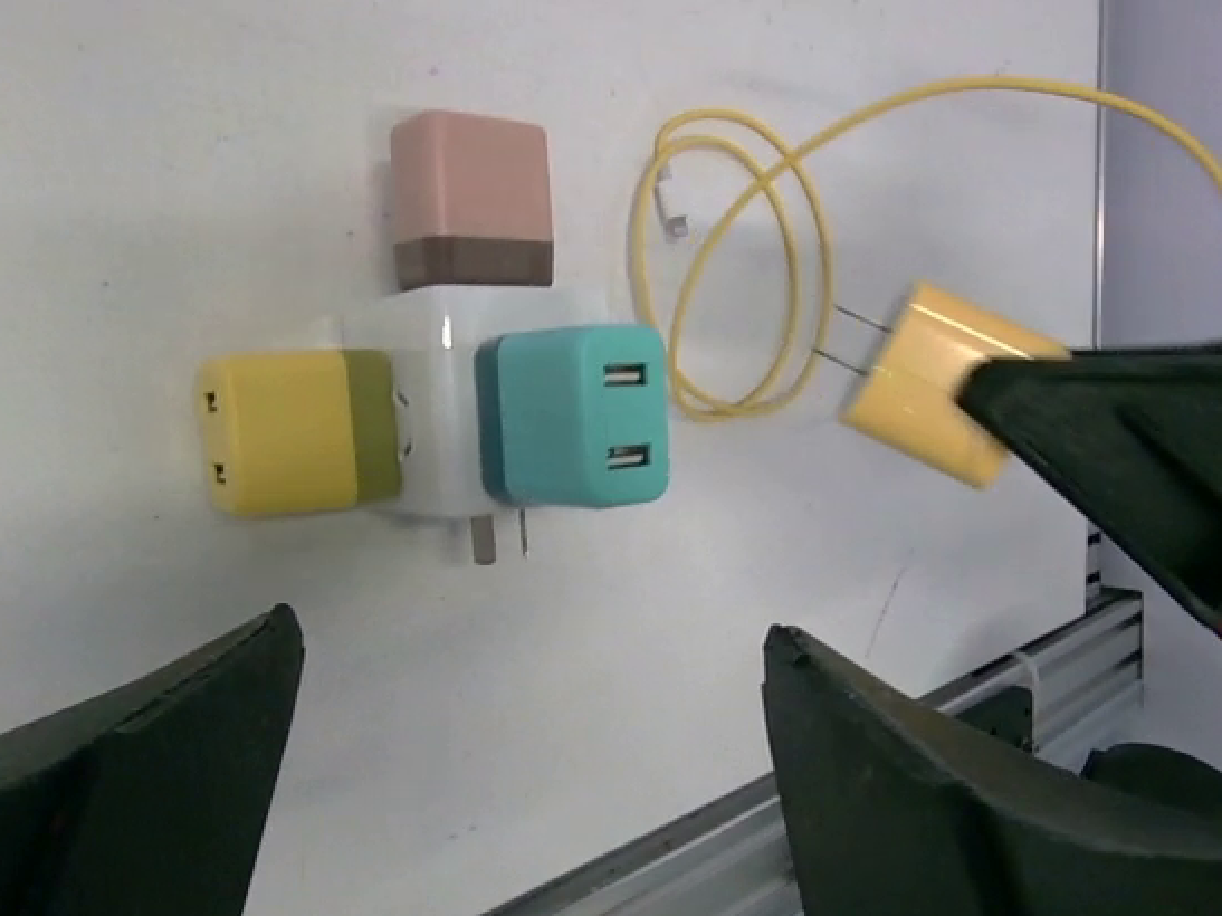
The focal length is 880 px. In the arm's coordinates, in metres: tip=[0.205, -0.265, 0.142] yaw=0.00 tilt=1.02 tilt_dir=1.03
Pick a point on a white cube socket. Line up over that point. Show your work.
White cube socket: at (432, 329)
Going straight down, the gripper lands at: (254, 570)
Offset right in the picture ≈ 0.024 m
Offset up in the picture ≈ 0.064 m
Picture right, in the arm's axes = (cos(yaw), sin(yaw)) = (cos(0.00), sin(0.00)) = (1.000, 0.000)
Picture up, in the arm's axes = (-sin(yaw), cos(yaw)) = (0.000, 1.000)
Move = offset right · picture right + offset up · picture up = 0.024 · (1.000, 0.000) + 0.064 · (0.000, 1.000) = (0.024, 0.064) m
New position = tip + move = (0.205, -0.265) + (0.024, 0.064) = (0.229, -0.201) m
Distance to move = √(0.024² + 0.064²) = 0.068 m
Lined up before moving (within 0.02 m)? 0.068 ≥ 0.02, so no
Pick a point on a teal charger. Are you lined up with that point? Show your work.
Teal charger: at (573, 396)
Going straight down, the gripper lands at: (254, 570)
Offset right in the picture ≈ 0.033 m
Offset up in the picture ≈ 0.045 m
Picture right, in the arm's axes = (cos(yaw), sin(yaw)) = (cos(0.00), sin(0.00)) = (1.000, 0.000)
Picture up, in the arm's axes = (-sin(yaw), cos(yaw)) = (0.000, 1.000)
Move = offset right · picture right + offset up · picture up = 0.033 · (1.000, 0.000) + 0.045 · (0.000, 1.000) = (0.033, 0.045) m
New position = tip + move = (0.205, -0.265) + (0.033, 0.045) = (0.238, -0.220) m
Distance to move = √(0.033² + 0.045²) = 0.056 m
Lined up (within 0.02 m)? 0.056 ≥ 0.02, so no
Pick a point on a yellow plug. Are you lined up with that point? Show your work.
Yellow plug: at (943, 338)
Going straight down, the gripper lands at: (254, 570)
Offset right in the picture ≈ 0.125 m
Offset up in the picture ≈ 0.064 m
Picture right, in the arm's axes = (cos(yaw), sin(yaw)) = (cos(0.00), sin(0.00)) = (1.000, 0.000)
Picture up, in the arm's axes = (-sin(yaw), cos(yaw)) = (0.000, 1.000)
Move = offset right · picture right + offset up · picture up = 0.125 · (1.000, 0.000) + 0.064 · (0.000, 1.000) = (0.125, 0.064) m
New position = tip + move = (0.205, -0.265) + (0.125, 0.064) = (0.330, -0.201) m
Distance to move = √(0.125² + 0.064²) = 0.140 m
Lined up (within 0.02 m)? 0.140 ≥ 0.02, so no
